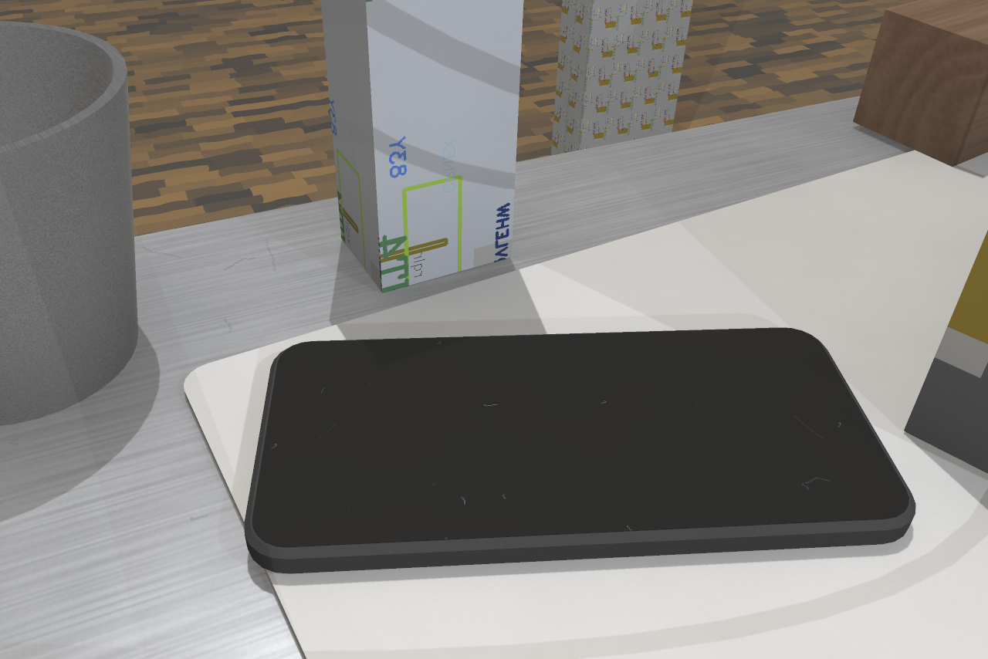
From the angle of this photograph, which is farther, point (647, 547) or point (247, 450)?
point (247, 450)

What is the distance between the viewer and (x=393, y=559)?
0.657 feet

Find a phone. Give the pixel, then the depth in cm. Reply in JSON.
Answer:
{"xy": [563, 451], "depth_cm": 22.3}

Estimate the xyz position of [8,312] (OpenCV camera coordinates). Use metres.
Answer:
(-0.114, -0.004, 0.216)

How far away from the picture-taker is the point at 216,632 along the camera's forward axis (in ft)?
0.634

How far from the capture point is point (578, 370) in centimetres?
24.7

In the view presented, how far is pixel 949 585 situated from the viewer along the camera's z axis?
205 mm

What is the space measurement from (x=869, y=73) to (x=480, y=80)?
204mm

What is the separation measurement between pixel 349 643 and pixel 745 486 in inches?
3.83

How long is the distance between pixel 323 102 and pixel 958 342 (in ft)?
8.387

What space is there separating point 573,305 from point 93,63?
0.151 m

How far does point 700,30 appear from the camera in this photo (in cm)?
317.5

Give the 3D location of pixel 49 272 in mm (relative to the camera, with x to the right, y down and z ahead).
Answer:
(-105, -13, 216)

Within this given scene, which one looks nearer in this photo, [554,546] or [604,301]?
[554,546]

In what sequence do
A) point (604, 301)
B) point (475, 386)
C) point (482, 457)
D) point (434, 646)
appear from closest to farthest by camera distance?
point (434, 646) < point (482, 457) < point (475, 386) < point (604, 301)

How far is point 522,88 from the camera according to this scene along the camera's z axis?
8.980ft

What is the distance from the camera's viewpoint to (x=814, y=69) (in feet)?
9.594

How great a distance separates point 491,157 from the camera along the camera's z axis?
28.1cm
